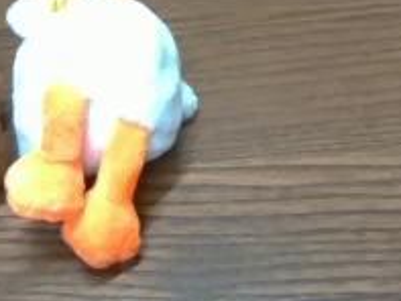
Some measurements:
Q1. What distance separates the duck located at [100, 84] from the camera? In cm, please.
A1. 26.2 cm.

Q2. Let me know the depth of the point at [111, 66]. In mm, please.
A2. 264 mm.

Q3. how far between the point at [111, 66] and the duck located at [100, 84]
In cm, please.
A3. 0.9 cm.

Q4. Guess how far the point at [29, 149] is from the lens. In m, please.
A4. 0.271 m.

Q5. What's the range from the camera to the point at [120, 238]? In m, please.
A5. 0.262 m.

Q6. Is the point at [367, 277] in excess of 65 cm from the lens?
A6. No.

